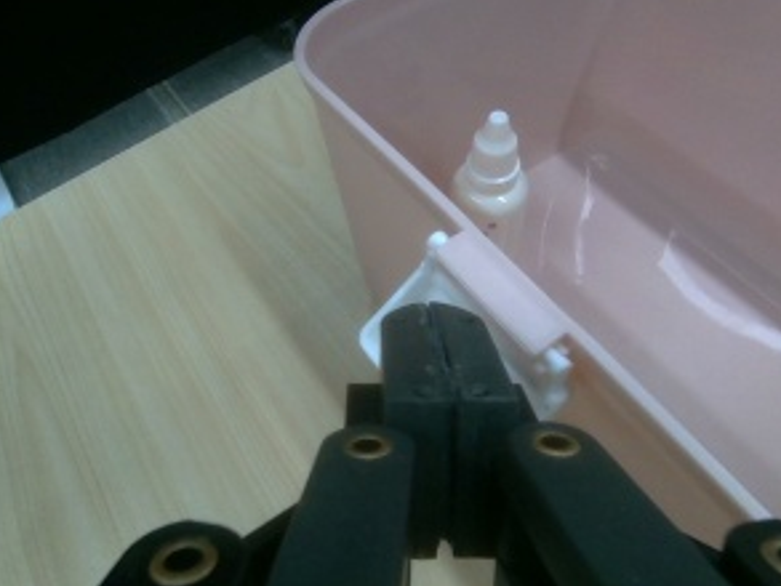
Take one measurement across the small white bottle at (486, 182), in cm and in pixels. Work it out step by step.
Physical span ≈ 2.8 cm
Edge pixels: (454, 182), (526, 182)
Span in the image = 526 - 454 = 72 px
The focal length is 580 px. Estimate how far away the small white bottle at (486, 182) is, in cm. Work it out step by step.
Distance from the camera = focal length * physical span / span in the image = 580 * 2.8 / 72 = 22.6 cm
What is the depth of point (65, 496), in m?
0.243
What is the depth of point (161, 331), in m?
0.278
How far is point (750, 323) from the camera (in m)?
0.239
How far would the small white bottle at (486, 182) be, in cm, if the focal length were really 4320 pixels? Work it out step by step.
Distance from the camera = focal length * physical span / span in the image = 4320 * 2.8 / 72 = 168.0 cm
